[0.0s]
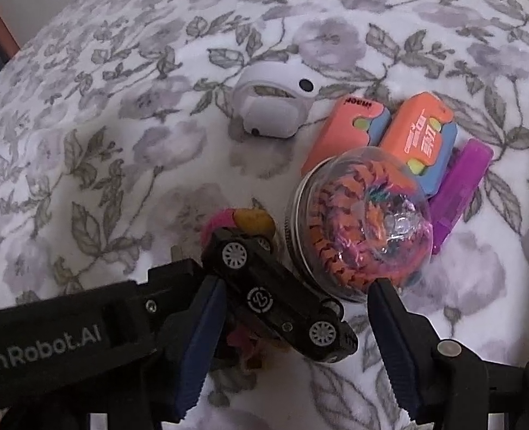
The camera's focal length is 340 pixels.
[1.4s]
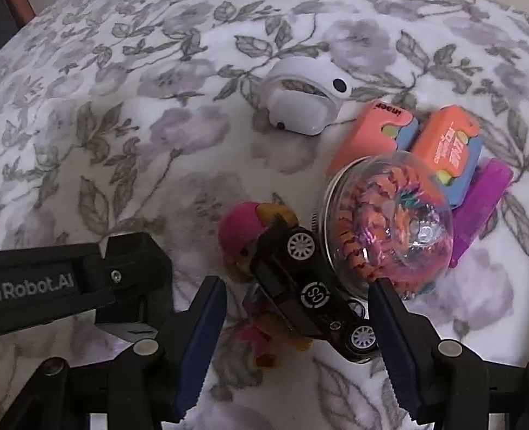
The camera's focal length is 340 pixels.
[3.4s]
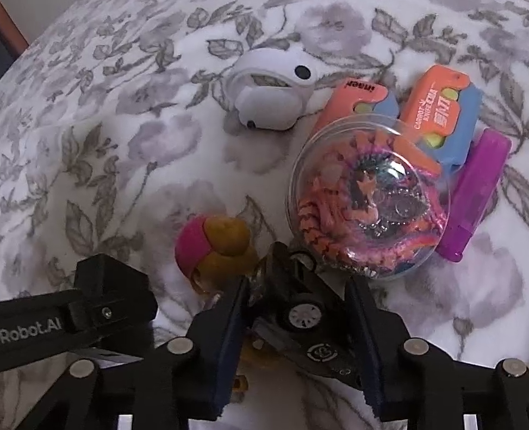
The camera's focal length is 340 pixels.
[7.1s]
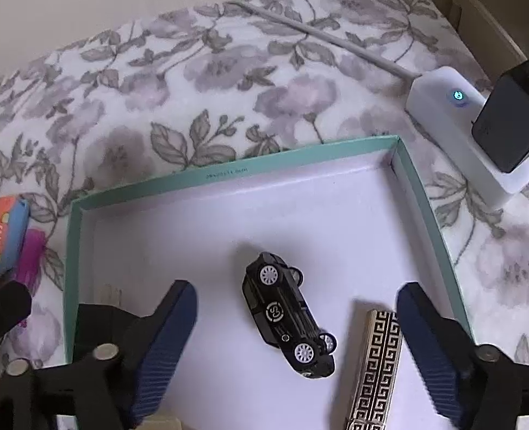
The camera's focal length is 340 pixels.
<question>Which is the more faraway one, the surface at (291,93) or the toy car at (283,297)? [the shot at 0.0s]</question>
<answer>surface at (291,93)</answer>
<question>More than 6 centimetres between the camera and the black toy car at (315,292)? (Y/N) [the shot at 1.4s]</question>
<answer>Y</answer>
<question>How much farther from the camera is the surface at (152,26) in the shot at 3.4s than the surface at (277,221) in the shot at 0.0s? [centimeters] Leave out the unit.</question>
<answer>14.5</answer>
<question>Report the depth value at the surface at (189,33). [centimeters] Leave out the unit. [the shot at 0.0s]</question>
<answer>32.5</answer>
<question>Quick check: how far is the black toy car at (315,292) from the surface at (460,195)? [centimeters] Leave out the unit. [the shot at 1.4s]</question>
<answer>10.8</answer>
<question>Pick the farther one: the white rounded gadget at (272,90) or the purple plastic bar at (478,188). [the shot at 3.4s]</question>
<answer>white rounded gadget</answer>
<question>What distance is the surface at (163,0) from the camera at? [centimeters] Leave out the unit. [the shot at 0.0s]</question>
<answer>39.9</answer>
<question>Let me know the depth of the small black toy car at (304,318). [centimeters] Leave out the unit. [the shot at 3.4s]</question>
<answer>10.0</answer>
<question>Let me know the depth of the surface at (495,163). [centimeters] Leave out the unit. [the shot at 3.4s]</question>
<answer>14.4</answer>
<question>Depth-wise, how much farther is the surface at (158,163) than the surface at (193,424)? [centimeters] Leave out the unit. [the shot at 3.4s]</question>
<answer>8.3</answer>
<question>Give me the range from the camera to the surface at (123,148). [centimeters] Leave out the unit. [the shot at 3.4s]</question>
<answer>24.6</answer>
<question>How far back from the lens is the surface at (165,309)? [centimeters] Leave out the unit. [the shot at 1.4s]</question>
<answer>15.1</answer>
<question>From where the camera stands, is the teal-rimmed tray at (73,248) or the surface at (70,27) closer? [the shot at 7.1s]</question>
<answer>teal-rimmed tray at (73,248)</answer>
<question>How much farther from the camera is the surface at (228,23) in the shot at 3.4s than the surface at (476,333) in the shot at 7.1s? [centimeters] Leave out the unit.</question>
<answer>11.7</answer>
